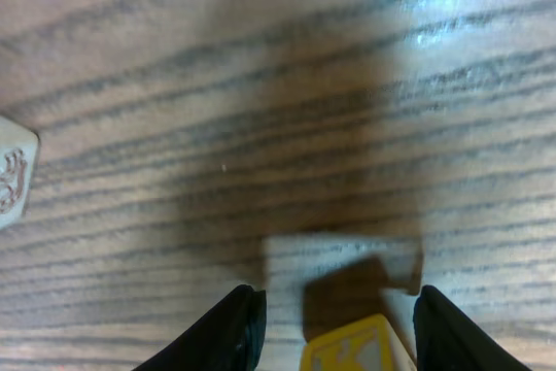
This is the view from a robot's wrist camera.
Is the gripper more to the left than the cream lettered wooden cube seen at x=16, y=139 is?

No.

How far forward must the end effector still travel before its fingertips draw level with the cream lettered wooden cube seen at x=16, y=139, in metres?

About 0.012 metres.

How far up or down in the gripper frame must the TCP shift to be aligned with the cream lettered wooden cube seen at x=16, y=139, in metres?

Up: 0.045 metres.

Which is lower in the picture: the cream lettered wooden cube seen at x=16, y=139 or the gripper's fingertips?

The gripper's fingertips.

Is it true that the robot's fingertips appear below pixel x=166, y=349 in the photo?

No.

